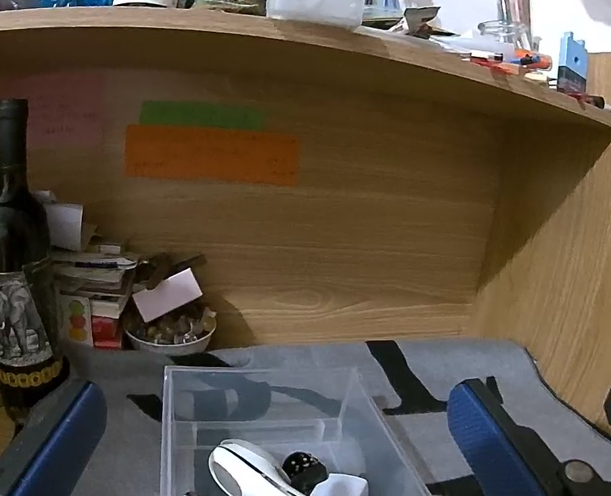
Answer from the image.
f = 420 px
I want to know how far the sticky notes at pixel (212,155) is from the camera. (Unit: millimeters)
About 470 millimeters from the camera.
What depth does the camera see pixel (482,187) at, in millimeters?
I'd say 578 millimeters.
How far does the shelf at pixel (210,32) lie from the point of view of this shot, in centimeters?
The shelf at pixel (210,32) sits about 24.3 centimeters away.
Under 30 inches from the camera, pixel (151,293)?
Yep.
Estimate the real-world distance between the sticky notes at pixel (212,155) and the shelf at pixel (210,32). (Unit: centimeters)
Straight line: 23.4 centimeters.
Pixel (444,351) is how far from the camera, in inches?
The camera is 20.5 inches from pixel (444,351).
